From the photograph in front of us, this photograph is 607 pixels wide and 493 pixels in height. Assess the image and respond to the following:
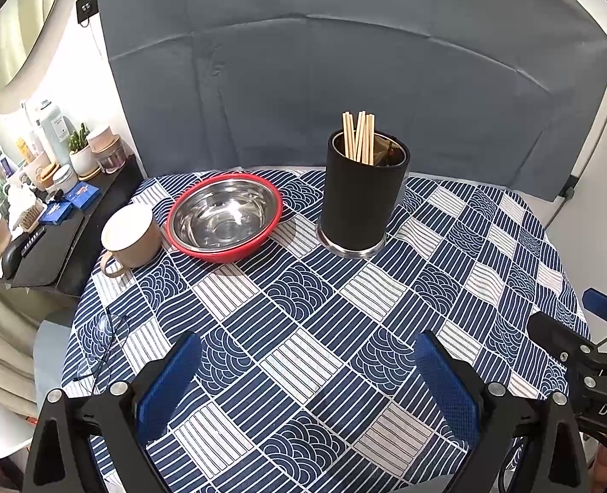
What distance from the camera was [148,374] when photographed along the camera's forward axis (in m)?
0.074

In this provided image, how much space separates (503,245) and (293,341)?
45.4 cm

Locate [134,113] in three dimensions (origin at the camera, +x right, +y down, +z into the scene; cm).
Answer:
(-34.9, -28.0, 41.2)

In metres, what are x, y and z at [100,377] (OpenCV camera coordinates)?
(-0.289, 0.180, 0.254)

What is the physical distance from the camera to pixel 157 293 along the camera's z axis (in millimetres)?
348

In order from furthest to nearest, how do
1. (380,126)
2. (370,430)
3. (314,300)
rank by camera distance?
(380,126) → (314,300) → (370,430)

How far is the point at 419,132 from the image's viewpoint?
0.464 meters

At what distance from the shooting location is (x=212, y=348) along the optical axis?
30.4cm

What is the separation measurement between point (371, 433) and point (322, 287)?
8.14 inches

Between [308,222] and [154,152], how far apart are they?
383 millimetres

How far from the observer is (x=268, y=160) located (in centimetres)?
52.8

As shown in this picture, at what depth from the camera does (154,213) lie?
1.509ft

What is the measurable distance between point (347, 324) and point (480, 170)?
0.507 m

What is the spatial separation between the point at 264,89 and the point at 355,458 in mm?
561

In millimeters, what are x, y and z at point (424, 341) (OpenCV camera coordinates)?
(51, 39, 97)

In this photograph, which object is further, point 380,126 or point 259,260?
point 380,126

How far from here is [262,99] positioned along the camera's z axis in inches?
16.56

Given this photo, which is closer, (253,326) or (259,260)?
(253,326)

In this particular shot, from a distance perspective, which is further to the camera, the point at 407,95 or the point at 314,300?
the point at 407,95

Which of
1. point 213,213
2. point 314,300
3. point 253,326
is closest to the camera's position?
point 253,326

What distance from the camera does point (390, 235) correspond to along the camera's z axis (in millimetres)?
433

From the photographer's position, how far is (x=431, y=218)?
1.522 feet

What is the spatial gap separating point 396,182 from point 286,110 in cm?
25.8
